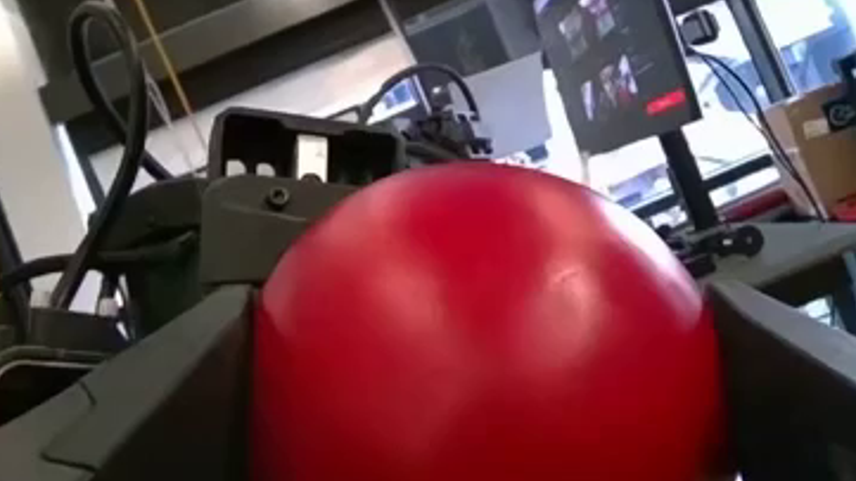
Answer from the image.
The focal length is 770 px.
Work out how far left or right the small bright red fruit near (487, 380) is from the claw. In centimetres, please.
0.4 cm to the left

